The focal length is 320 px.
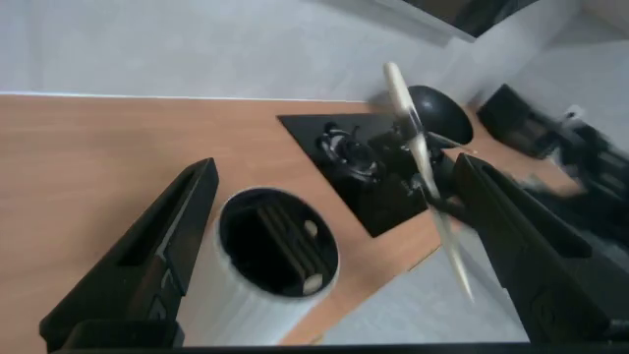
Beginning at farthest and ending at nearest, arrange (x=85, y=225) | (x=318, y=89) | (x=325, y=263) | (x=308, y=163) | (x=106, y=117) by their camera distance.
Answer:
(x=318, y=89), (x=308, y=163), (x=106, y=117), (x=85, y=225), (x=325, y=263)

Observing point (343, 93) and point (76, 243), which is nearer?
point (76, 243)

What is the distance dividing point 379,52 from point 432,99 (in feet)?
0.885

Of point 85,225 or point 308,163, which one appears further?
point 308,163

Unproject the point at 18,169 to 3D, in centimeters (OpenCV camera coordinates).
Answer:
(-42.5, -1.6, 44.3)

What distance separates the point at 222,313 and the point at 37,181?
360mm

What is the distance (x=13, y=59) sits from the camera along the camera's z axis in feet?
1.657

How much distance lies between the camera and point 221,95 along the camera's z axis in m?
0.837

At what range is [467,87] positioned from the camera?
1558 mm

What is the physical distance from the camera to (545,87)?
5.021ft

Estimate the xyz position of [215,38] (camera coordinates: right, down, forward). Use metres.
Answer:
(-0.220, -0.316, 0.698)

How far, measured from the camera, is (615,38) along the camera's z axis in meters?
1.295

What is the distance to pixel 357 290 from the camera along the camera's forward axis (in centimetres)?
62.4

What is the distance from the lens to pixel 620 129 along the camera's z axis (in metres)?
1.297

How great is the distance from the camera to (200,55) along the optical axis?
2.319ft

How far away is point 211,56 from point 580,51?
160.7cm

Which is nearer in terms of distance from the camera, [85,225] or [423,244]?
[85,225]

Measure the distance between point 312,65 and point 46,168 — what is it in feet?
2.290

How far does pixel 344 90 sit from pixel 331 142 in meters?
0.254

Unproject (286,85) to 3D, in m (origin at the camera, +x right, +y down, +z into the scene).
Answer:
(-0.085, -0.288, 0.950)

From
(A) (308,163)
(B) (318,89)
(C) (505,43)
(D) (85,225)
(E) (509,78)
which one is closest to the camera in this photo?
(D) (85,225)

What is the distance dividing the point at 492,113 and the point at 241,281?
1.618 m

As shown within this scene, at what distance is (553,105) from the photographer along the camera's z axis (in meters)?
1.523
